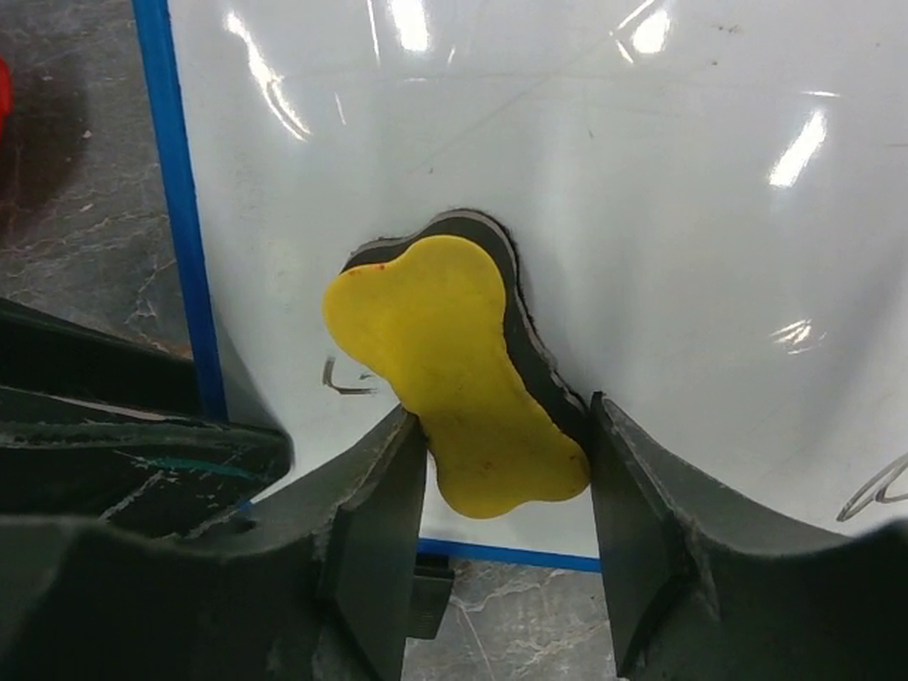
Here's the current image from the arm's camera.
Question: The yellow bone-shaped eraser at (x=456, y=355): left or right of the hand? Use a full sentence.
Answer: Aligning the TCP with the yellow bone-shaped eraser at (x=456, y=355) requires a shift to the left.

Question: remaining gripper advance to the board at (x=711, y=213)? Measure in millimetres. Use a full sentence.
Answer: Along where the gripper points, the separation between its tips and the board at (x=711, y=213) is 16 millimetres.

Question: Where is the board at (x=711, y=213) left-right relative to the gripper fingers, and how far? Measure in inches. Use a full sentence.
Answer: In the left-right direction, the board at (x=711, y=213) is displaced from the claw by 1.6 inches right.

